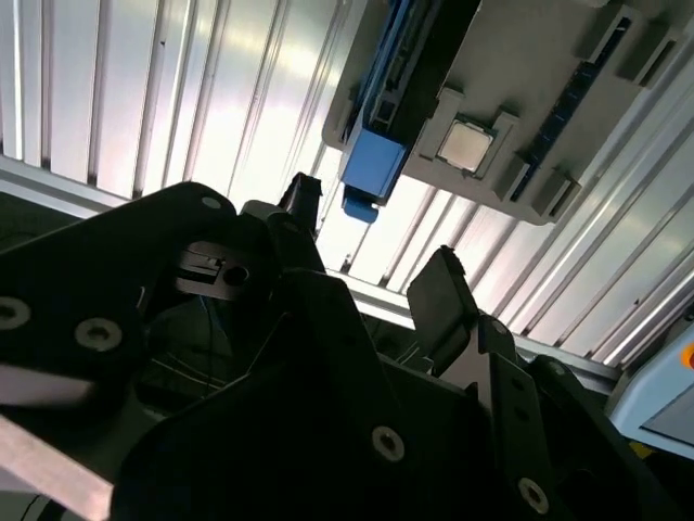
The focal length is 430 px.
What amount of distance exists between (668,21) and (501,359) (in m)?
0.317

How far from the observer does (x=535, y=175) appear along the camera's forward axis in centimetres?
32.2

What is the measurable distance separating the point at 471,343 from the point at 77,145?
1.241 ft

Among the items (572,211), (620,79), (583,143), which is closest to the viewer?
(620,79)

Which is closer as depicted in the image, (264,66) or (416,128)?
(416,128)

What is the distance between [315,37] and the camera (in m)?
0.311

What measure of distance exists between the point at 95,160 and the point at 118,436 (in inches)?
14.86

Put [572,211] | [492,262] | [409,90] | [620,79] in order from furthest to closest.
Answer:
[492,262] → [572,211] → [620,79] → [409,90]

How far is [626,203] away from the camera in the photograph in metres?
0.366

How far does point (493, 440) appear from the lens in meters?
0.076

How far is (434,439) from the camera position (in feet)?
0.258

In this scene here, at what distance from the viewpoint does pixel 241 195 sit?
0.380 meters

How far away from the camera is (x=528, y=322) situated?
0.441 metres

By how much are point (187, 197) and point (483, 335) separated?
0.268ft

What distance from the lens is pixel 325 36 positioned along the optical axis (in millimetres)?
310

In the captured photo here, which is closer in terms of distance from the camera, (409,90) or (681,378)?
(409,90)

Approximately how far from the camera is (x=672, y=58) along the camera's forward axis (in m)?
0.281

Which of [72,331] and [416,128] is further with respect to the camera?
[416,128]

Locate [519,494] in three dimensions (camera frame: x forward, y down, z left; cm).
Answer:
(6.6, 3.7, -2.7)

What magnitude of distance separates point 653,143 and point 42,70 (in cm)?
48.4

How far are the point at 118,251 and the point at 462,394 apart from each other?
0.244 ft

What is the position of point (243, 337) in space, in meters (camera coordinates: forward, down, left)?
(0.099, 0.018, 0.023)

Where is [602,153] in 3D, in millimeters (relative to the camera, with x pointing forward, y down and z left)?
(345, -85, -208)
